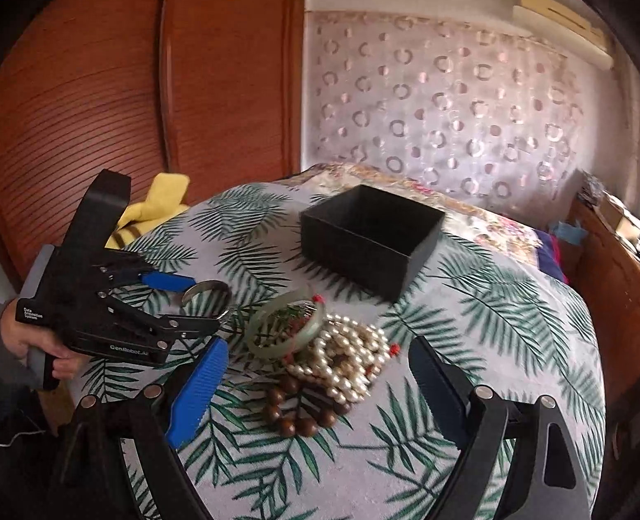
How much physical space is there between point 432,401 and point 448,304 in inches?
7.25

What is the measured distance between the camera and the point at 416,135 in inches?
69.84

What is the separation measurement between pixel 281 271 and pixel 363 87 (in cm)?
212.2

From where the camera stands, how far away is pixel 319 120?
2.11 metres

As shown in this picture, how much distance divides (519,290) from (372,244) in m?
0.22

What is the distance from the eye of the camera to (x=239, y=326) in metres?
0.22

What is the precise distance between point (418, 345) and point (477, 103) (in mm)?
2101

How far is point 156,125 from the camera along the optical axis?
2.243 ft

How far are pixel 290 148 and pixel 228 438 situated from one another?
148.5 centimetres

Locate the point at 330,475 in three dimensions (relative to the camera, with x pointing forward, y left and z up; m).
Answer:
(0.117, -0.007, -0.135)

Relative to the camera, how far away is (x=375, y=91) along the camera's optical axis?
1.73m

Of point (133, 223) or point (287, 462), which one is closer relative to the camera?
point (287, 462)

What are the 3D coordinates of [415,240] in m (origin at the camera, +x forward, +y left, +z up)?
(0.316, -0.125, 0.027)

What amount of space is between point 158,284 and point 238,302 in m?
0.09

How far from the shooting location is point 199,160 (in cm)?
89.7

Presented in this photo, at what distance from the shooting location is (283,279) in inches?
10.62

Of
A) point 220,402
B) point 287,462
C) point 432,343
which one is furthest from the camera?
point 432,343

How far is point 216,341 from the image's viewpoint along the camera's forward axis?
10.3cm

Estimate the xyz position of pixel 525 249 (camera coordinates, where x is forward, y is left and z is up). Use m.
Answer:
(0.893, -0.953, 0.063)

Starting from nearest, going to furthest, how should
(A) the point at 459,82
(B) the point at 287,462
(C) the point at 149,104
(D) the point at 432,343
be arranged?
(B) the point at 287,462 → (D) the point at 432,343 → (C) the point at 149,104 → (A) the point at 459,82

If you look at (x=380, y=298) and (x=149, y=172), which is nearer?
(x=380, y=298)

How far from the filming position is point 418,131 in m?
1.75

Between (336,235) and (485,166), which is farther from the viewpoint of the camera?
(485,166)
